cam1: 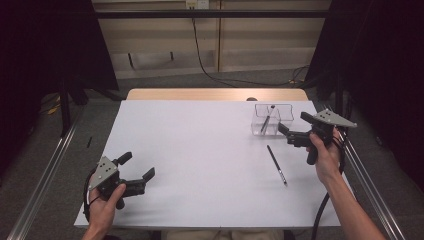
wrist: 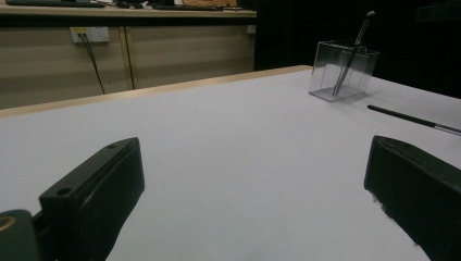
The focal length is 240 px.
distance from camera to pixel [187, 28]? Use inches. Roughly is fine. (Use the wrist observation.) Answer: 61 inches or so.
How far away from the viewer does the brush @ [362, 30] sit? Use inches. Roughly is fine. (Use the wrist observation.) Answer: The camera is 16 inches from the brush @ [362, 30].
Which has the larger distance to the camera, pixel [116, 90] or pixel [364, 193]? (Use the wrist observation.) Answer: I think pixel [116, 90].
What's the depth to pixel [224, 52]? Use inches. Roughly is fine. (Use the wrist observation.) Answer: About 71 inches from the camera.
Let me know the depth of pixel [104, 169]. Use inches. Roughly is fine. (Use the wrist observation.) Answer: Maybe 3 inches.
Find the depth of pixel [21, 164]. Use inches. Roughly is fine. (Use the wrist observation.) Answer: 10 inches from the camera.
